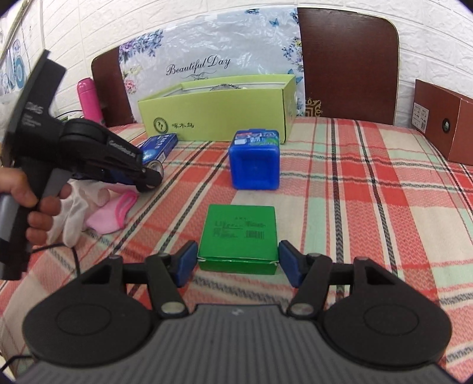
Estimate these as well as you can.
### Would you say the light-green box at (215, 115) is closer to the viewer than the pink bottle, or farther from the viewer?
closer

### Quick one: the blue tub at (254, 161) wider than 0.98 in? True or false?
true

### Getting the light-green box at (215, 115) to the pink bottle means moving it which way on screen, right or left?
left

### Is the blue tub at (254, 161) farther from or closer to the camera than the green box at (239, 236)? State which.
farther

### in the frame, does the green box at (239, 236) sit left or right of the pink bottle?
right

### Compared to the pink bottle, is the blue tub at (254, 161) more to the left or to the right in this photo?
right

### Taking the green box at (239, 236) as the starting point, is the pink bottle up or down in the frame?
up

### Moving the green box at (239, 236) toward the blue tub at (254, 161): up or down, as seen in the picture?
up

